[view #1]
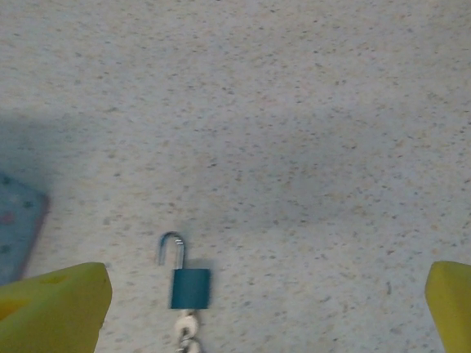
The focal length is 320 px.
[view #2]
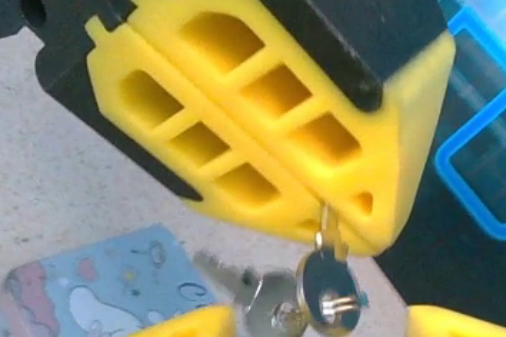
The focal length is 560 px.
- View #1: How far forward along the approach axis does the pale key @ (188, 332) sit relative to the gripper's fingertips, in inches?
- 2.5 in more.
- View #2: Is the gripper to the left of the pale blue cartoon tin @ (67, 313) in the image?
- no
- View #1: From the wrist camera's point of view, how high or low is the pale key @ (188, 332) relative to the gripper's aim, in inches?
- 4.5 in down in the wrist view.
